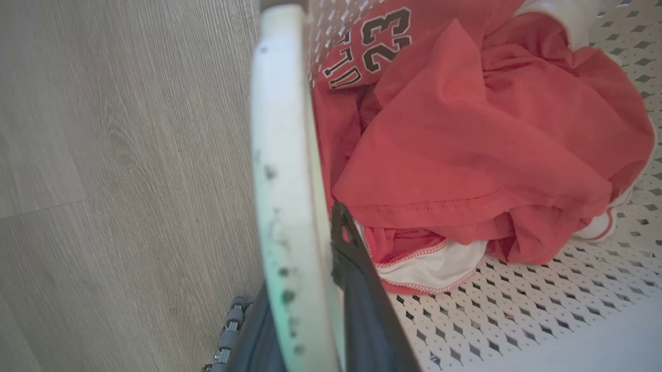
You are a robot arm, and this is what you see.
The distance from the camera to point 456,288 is 0.18 m.
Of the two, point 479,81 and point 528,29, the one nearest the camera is point 479,81.
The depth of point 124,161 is 0.37 m.
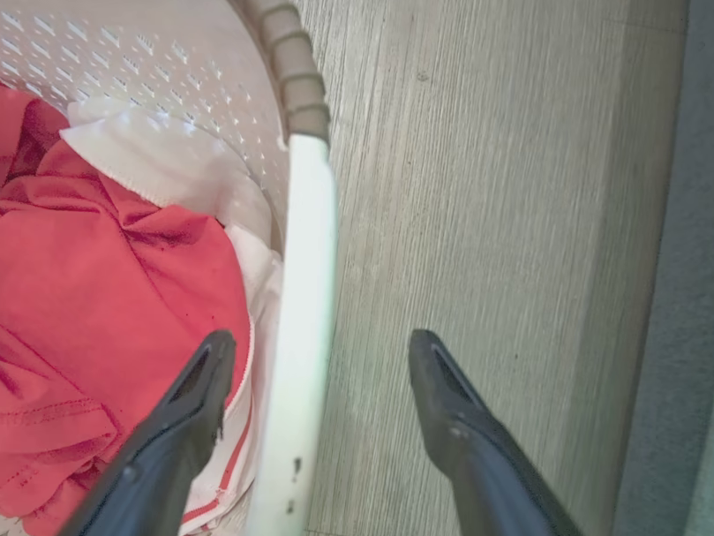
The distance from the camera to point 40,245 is 0.18 m.
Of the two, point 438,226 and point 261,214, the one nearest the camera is point 261,214.
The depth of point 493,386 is 0.25 m.
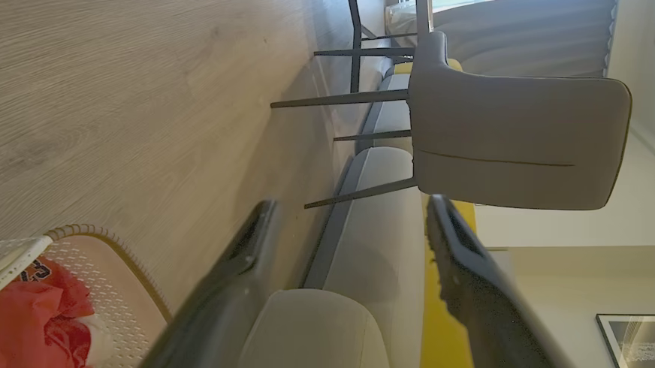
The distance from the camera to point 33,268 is 0.42 m.
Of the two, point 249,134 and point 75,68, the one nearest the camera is point 75,68.
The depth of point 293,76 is 1.29 m.
